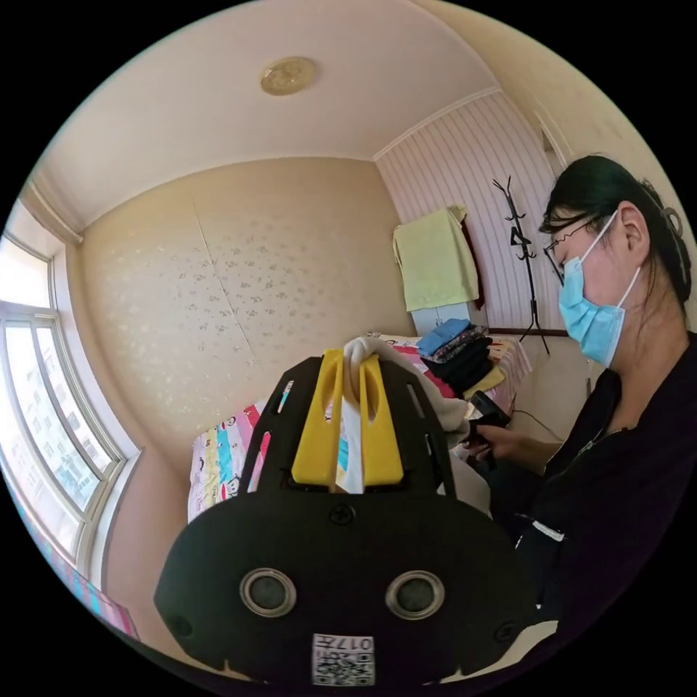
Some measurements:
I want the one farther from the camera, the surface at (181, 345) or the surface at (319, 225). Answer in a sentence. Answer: Of the two, the surface at (181, 345) and the surface at (319, 225), the farther is the surface at (319, 225).
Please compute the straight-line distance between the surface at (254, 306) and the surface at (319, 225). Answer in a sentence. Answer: Taking depth into account, the surface at (254, 306) and the surface at (319, 225) are 1.10 metres apart.
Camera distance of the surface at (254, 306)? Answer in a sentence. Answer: In this image, the depth of the surface at (254, 306) is roughly 1.72 metres.
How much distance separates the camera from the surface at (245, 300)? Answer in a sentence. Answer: The camera sees the surface at (245, 300) at a depth of 1.67 metres.
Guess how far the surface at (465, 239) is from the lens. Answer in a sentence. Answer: Measured from the camera, the surface at (465, 239) is 1.83 metres away.
